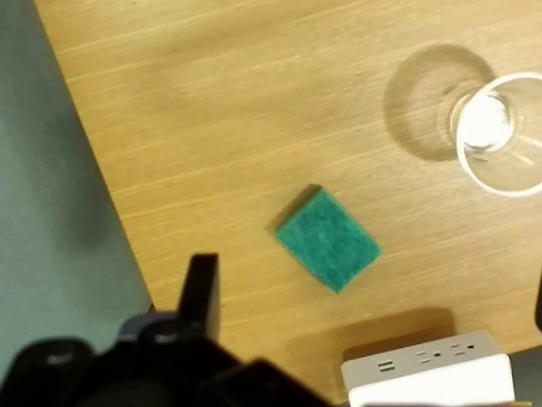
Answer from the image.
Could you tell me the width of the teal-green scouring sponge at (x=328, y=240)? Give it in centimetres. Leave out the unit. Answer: 6.4
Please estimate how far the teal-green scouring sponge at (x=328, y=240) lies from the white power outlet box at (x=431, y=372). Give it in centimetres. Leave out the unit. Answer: 14.6
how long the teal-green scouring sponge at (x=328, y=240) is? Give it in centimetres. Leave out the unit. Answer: 9.1
